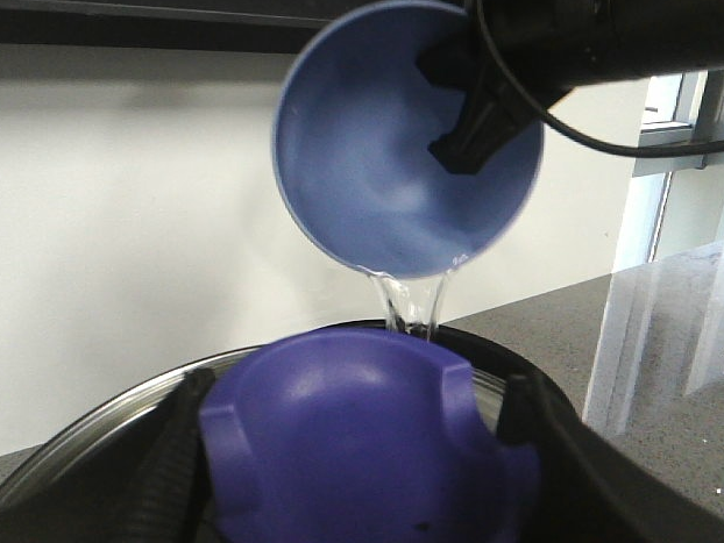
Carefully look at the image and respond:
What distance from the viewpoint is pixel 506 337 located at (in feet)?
2.139

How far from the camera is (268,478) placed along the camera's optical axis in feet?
0.308

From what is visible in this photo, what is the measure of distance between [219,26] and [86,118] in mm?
116

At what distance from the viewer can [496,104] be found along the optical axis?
26.1cm

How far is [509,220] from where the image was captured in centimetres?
31.1

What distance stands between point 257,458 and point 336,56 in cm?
24.8

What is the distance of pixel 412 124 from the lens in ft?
1.116

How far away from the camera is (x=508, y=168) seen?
0.318m

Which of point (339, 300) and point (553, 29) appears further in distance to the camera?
point (339, 300)

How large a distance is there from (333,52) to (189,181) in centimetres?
20.1

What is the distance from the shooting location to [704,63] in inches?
8.40

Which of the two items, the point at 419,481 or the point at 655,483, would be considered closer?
the point at 655,483

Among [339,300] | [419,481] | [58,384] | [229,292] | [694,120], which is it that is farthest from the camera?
[694,120]

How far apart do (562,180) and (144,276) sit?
0.498 metres

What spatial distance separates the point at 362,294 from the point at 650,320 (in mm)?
368

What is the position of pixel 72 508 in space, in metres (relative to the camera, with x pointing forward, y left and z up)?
(0.068, 0.033, -0.027)

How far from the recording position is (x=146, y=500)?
7.3 centimetres

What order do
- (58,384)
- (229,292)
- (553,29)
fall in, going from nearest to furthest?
(553,29)
(58,384)
(229,292)

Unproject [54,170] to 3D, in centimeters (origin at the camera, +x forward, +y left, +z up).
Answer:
(39.5, 21.1, 6.9)

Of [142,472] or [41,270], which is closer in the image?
[142,472]

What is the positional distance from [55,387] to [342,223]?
0.933ft

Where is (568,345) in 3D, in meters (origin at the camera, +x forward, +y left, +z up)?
(0.641, -0.229, -0.082)

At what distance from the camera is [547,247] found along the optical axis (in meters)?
0.735
